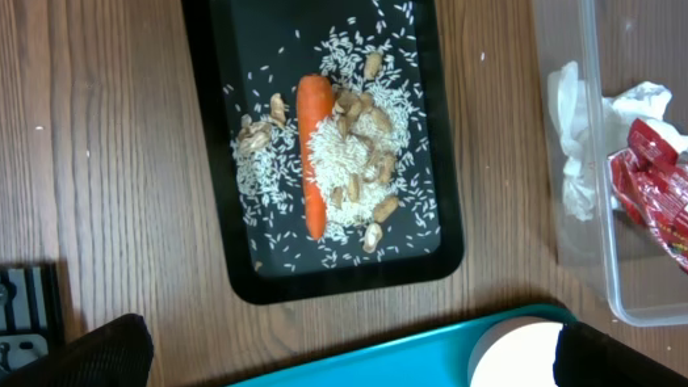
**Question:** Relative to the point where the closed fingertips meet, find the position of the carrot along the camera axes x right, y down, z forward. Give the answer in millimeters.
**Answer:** -28, -101, 235

